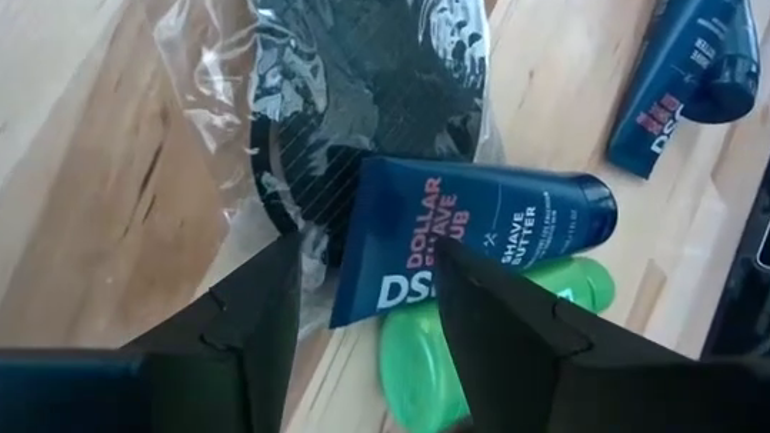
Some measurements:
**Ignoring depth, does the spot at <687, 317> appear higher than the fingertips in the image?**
No

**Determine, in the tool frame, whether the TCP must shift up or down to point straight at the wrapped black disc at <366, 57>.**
Up

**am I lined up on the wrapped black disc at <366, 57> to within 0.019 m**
No

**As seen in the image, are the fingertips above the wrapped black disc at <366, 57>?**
No

